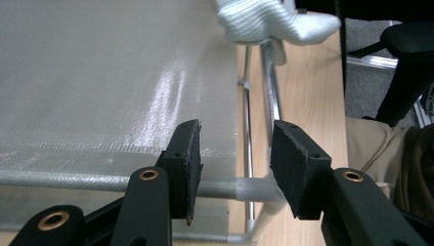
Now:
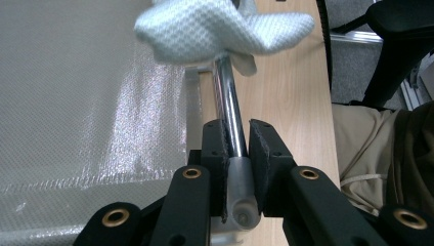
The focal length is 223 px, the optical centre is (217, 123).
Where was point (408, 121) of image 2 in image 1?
[418, 136]
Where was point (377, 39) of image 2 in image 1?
[393, 65]
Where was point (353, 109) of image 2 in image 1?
[365, 122]
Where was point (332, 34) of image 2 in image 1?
[348, 57]
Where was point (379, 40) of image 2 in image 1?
[394, 66]
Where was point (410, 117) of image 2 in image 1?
[420, 133]
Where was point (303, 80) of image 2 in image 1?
[320, 89]
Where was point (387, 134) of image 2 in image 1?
[396, 147]
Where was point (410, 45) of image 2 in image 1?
[423, 67]
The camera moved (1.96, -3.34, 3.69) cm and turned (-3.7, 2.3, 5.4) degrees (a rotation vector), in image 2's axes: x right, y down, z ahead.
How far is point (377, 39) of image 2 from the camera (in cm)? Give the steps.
In image 1: (393, 65)
Lens distortion: small
Without the rotation = (393, 65) rotated by (3.7, -2.3, -5.4) degrees = (376, 35)
Shift in y = 35 - 39 = -4 px, too small to triangulate
Depth ≈ 126.0 cm
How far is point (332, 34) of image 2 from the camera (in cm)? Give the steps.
In image 1: (348, 57)
Lens distortion: small
Without the rotation = (348, 57) rotated by (3.7, -2.3, -5.4) degrees = (332, 31)
Shift in y = 31 - 34 = -3 px, too small to triangulate
Depth ≈ 129.6 cm
